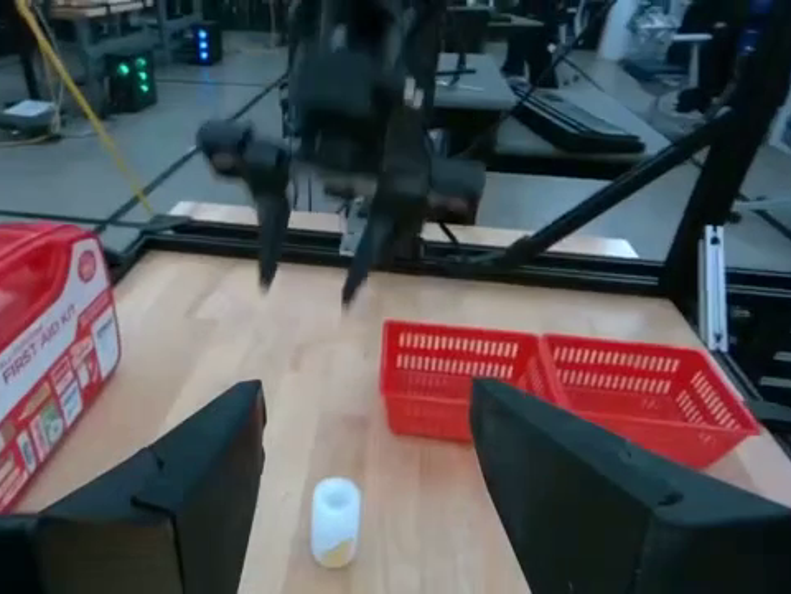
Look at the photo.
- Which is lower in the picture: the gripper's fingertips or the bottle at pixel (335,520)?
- the bottle at pixel (335,520)
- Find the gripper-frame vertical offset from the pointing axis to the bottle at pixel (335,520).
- down: 0.201 metres
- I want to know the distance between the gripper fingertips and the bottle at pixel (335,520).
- 0.273 metres
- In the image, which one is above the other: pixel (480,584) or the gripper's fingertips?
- the gripper's fingertips
